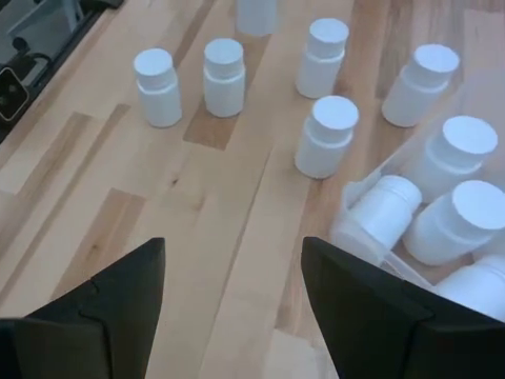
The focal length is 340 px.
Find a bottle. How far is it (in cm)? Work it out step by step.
Position in the image: (422, 82)
Edge pixels: (401, 71), (436, 98)
Apparent size = √((436 - 401)² + (98 - 71)²) = 44 px
Real size ≈ 3.9 cm
Depth = focal length × real size / apparent size = 340 × 3.9 / 44 = 30.1 cm
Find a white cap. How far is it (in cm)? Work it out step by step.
Position in the image: (328, 31)
Edge pixels: (308, 37), (346, 37)
Apparent size = 346 - 308 = 38 px
Real size ≈ 3.4 cm
Depth = focal length × real size / apparent size = 340 × 3.4 / 38 = 30.4 cm
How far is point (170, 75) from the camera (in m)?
0.312
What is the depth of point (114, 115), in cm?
37.3
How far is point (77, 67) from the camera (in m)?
0.415
